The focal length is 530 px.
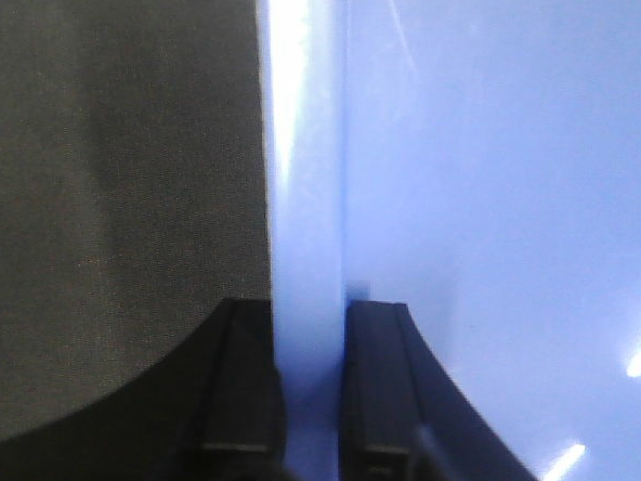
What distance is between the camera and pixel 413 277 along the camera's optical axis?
15.6 centimetres

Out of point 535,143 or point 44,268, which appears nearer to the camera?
point 535,143

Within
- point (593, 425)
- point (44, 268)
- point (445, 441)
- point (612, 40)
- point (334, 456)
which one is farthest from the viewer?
point (44, 268)

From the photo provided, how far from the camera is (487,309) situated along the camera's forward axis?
6.37 inches

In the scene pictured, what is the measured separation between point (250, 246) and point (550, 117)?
183 millimetres

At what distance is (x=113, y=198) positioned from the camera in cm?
29.5

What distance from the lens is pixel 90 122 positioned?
0.982 feet

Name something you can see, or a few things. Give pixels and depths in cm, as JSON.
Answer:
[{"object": "dark counter", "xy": [109, 150], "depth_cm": 29.9}, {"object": "blue tray", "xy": [488, 204], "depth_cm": 15.2}]

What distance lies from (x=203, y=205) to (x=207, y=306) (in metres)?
0.083

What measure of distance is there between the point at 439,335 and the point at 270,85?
0.345ft

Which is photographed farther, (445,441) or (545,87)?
(545,87)

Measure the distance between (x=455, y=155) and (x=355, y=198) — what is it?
30mm

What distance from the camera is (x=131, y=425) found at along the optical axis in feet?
0.215

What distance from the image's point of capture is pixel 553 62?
142 millimetres

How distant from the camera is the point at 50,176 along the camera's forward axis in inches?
11.64

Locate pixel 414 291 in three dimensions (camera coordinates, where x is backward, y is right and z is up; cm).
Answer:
(-15.7, 2.7, -1.5)

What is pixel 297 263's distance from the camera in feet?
0.309

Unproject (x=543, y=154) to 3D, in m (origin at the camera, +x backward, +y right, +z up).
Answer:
(-0.148, 0.061, 0.024)
